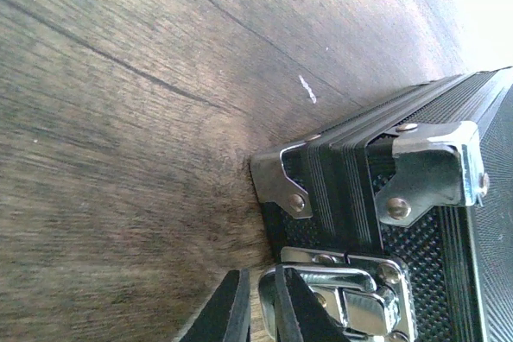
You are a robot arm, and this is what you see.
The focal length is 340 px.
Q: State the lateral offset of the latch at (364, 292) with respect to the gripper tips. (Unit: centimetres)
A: right 2.6 cm
